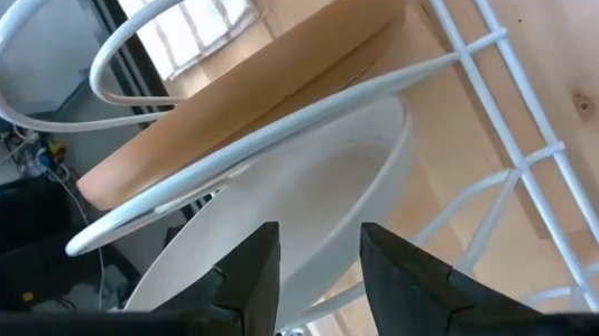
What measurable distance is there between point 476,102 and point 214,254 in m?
0.183

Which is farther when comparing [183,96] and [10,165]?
[10,165]

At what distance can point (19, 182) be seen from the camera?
204.4 centimetres

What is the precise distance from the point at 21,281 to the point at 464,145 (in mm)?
2114

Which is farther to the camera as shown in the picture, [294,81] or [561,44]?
[561,44]

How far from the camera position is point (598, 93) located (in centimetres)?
19.3

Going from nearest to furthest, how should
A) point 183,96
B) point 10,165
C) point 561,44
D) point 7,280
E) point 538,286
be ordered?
point 561,44 → point 538,286 → point 183,96 → point 7,280 → point 10,165

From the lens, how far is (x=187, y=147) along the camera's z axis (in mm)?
114

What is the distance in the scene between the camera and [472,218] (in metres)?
0.240

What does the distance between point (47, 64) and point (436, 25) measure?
2.300 metres

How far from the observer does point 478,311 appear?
57mm

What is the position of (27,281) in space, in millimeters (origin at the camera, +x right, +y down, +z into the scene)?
(-1316, 551, 1686)

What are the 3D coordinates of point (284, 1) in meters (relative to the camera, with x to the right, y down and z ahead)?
(-0.011, -0.120, 0.263)

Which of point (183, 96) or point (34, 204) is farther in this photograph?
point (34, 204)

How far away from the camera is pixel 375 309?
91 millimetres

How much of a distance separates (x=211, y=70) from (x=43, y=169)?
7.486 feet

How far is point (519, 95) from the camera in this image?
0.208 m

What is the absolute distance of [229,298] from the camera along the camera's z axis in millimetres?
60

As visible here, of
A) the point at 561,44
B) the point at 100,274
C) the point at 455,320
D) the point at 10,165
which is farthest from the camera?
the point at 10,165

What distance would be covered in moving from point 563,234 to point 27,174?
2733 millimetres

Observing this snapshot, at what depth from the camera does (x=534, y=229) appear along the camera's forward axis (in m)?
0.223

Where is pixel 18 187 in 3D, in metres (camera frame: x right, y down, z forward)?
(-1.589, 0.111, 1.980)

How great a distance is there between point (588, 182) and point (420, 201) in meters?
0.093
